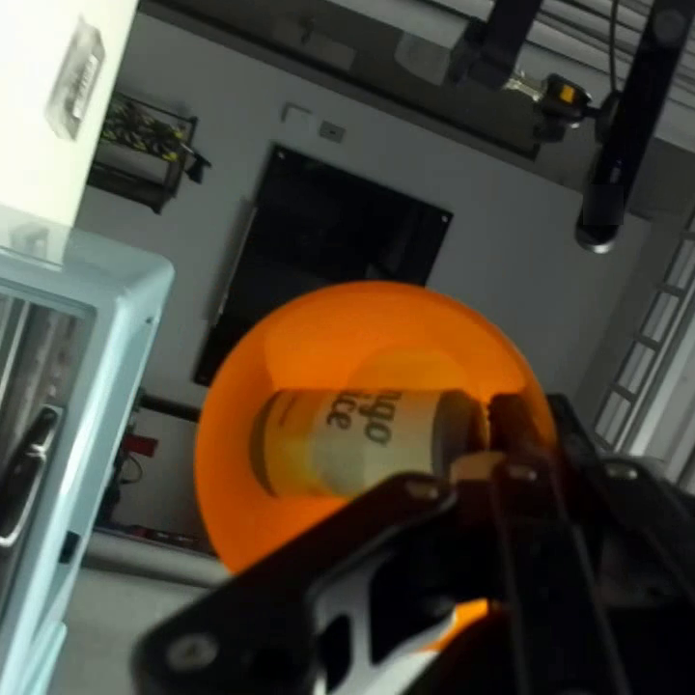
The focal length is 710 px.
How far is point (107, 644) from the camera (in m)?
1.808
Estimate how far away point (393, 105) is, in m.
3.900
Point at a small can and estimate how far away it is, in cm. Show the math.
Position in the image: (336, 437)
Endpoints: (251, 443), (482, 443)
Size in the image = 482 - 251 = 231 px
Real size ~ 5.8 cm
Depth = focal length * real size / size in the image = 710 * 5.8 / 231 = 17.8 cm
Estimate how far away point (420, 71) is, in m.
4.016
